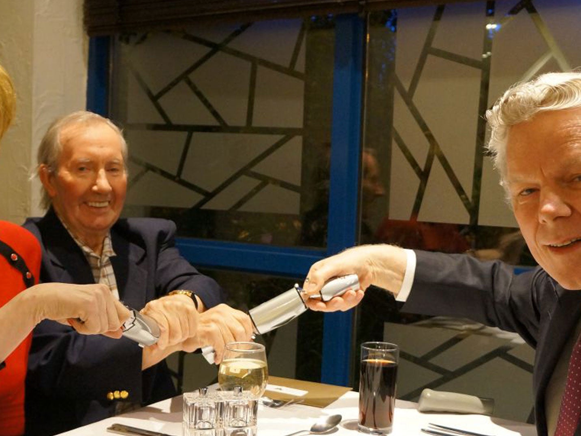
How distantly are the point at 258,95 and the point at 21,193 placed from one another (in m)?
1.13

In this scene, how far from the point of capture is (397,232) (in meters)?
3.01

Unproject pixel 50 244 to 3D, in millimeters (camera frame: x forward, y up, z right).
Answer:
(2214, -81, -720)

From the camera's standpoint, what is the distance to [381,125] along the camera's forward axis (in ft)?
9.98

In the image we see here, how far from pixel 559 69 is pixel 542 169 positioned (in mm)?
1500

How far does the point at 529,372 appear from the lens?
9.17ft

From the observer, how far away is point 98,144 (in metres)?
2.35

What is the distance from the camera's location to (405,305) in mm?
2001

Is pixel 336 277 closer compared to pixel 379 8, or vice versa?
pixel 336 277

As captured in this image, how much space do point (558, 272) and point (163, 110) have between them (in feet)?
8.16

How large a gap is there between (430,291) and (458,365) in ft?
3.60

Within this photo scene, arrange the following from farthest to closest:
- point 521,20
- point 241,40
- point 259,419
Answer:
point 241,40 > point 521,20 > point 259,419

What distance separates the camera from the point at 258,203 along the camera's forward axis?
331cm

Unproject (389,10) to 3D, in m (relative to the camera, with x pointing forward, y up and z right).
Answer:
(2.99, 0.82, 0.39)

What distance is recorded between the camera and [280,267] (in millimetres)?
3158

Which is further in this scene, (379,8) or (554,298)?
(379,8)

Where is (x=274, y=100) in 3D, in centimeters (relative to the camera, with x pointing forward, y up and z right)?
(325, 51, -7)

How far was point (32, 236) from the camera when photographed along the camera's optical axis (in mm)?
2077

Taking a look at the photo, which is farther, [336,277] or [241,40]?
[241,40]

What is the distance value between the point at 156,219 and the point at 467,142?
4.04 ft

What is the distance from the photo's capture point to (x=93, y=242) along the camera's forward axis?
2359mm

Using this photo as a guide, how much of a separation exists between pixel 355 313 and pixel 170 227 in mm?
923

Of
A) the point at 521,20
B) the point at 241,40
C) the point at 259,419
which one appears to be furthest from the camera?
the point at 241,40
